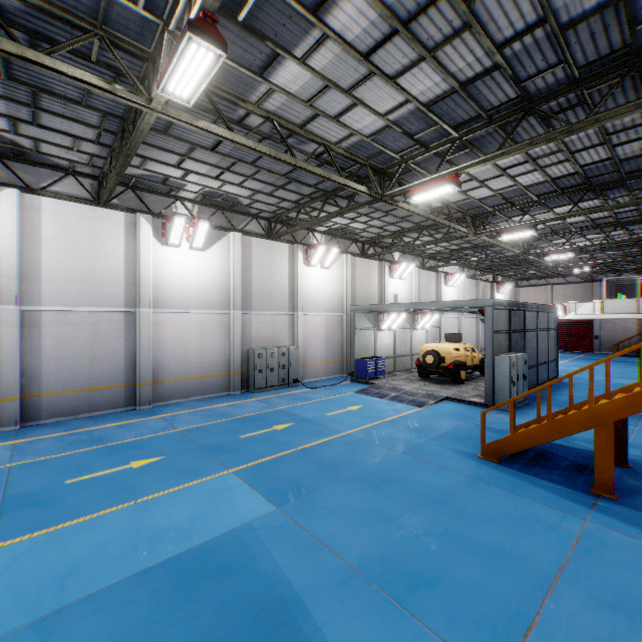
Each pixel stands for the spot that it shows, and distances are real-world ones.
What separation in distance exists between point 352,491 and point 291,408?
6.67m

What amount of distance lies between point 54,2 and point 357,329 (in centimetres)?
1625

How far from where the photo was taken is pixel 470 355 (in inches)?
730

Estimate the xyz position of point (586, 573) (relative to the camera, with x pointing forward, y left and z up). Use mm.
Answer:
(4602, -3803, -3617)

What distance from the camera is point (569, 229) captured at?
19.5m

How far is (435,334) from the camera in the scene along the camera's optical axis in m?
25.0

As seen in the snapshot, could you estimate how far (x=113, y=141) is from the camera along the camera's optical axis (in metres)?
9.96

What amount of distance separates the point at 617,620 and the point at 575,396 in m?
14.3

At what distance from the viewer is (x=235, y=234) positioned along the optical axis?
51.9 feet

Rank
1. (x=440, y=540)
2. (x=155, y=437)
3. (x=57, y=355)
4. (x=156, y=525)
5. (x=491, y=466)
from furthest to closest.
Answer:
1. (x=57, y=355)
2. (x=155, y=437)
3. (x=491, y=466)
4. (x=156, y=525)
5. (x=440, y=540)

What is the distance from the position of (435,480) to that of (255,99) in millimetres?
10153

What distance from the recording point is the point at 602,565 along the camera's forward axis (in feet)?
15.6

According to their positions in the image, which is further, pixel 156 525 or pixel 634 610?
pixel 156 525

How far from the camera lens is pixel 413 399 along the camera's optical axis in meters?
14.4

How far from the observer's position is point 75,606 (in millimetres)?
4066

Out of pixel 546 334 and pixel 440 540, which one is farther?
pixel 546 334

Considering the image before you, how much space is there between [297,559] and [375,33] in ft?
30.8

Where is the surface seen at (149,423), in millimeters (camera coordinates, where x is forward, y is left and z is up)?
(11289, 6015, -3616)

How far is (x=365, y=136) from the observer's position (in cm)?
963

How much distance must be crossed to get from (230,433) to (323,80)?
10027 mm

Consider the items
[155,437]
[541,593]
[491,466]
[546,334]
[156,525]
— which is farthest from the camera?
[546,334]

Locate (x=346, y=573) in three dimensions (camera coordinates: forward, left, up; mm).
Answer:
(4602, -367, -3617)

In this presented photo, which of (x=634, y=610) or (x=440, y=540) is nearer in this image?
(x=634, y=610)
